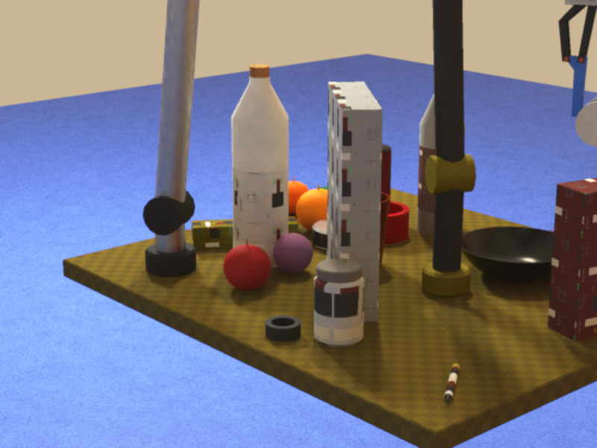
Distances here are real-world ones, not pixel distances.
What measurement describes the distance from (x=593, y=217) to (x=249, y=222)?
0.550 m

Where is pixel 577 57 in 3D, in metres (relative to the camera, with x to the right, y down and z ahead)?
(0.283, -0.168, 1.221)

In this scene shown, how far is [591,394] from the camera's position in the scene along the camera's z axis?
9.762 feet

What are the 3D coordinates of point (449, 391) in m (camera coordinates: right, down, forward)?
(0.179, 0.199, 1.428)

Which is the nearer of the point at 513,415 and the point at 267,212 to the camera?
the point at 513,415

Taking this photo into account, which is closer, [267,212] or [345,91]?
[345,91]

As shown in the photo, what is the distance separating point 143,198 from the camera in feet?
15.323

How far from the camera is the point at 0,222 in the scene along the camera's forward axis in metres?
4.373

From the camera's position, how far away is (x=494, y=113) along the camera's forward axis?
622.3cm

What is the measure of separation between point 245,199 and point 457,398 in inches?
21.96

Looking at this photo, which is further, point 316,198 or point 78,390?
point 78,390

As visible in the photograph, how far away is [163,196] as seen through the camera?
182.1cm

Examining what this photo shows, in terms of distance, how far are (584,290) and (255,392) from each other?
1.519 metres

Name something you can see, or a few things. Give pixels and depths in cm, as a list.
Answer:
- ball [292,253]: 182.6 cm

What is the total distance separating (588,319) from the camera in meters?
1.601

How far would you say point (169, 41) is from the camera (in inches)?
68.95

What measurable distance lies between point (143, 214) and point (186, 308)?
0.189 metres

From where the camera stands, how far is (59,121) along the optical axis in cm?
603.7
